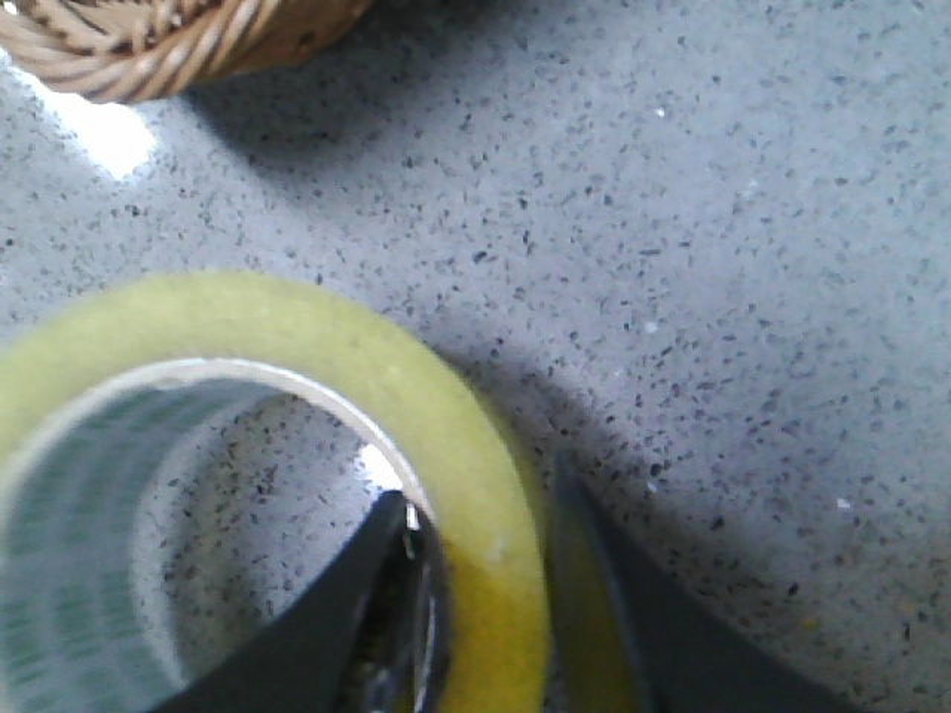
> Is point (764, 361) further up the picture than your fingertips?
Yes
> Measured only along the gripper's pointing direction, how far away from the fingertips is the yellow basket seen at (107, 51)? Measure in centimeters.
5.4 centimeters
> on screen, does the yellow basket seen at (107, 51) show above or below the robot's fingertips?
Above
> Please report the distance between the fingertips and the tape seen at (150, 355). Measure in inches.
2.4 inches
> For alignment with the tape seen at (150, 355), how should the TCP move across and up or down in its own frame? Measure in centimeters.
Left by 5.3 centimeters, up by 2.8 centimeters
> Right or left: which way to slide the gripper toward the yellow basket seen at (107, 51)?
Left
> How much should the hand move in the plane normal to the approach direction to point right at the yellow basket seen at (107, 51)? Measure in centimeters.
Left by 7.3 centimeters, up by 7.3 centimeters
